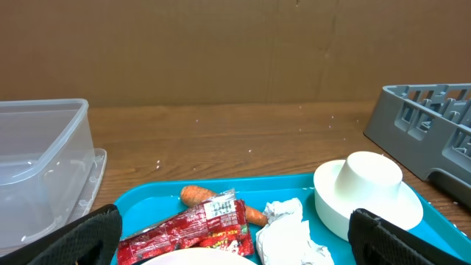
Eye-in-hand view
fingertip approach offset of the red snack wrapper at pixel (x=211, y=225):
12.2 cm
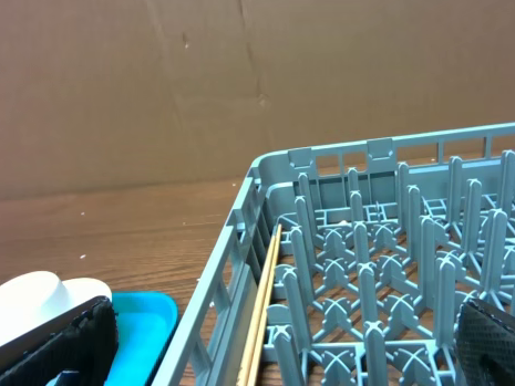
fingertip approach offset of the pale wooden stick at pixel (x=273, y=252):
24.3 cm
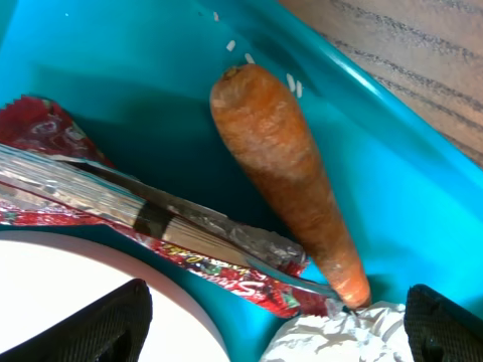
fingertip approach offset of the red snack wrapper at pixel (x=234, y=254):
1.0 cm
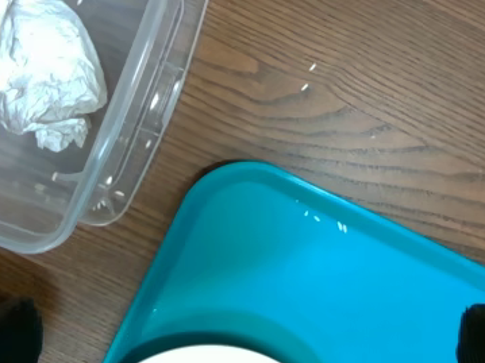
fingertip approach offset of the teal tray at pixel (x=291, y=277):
17.0 cm
